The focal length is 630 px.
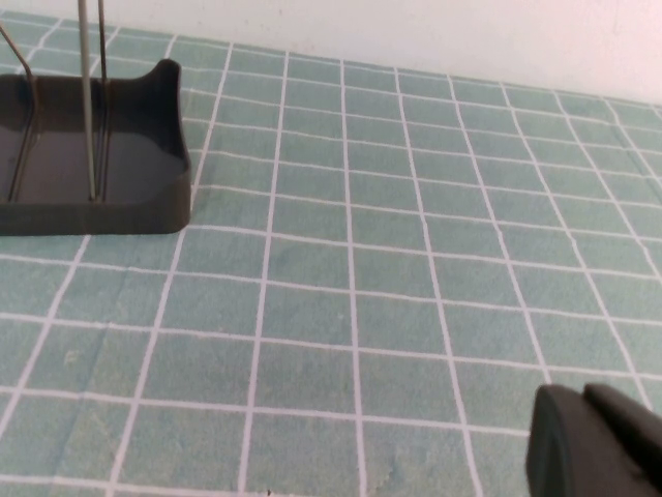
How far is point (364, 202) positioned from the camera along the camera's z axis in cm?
40.2

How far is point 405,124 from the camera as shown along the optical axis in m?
0.488

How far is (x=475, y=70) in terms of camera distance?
0.574 metres

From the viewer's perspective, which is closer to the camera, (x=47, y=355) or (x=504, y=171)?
(x=47, y=355)

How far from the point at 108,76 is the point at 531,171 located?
32.2 centimetres

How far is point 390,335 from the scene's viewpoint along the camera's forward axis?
0.319 metres

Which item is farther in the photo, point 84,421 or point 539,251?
point 539,251

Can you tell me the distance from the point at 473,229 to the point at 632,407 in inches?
11.86

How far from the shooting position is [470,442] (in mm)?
279

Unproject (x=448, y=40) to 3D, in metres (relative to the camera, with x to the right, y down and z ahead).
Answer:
(0.105, -0.195, 0.557)

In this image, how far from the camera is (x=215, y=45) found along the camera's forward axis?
538 mm

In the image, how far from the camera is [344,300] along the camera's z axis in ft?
1.090

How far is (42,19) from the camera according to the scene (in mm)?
522

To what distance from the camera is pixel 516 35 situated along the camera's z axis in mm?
555

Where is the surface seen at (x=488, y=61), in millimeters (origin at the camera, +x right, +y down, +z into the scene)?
(144, -180, 568)

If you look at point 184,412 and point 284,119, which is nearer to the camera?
point 184,412

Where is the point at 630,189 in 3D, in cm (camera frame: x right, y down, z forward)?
(22.3, -5.3, 46.7)

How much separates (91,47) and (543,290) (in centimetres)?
38.8

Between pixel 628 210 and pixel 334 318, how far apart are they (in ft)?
0.823

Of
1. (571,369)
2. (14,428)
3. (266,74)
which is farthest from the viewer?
(266,74)

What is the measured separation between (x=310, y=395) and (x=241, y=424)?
3.4 centimetres

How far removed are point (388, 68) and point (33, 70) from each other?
28.7cm

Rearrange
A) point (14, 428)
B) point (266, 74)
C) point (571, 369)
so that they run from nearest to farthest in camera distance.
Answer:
1. point (14, 428)
2. point (571, 369)
3. point (266, 74)
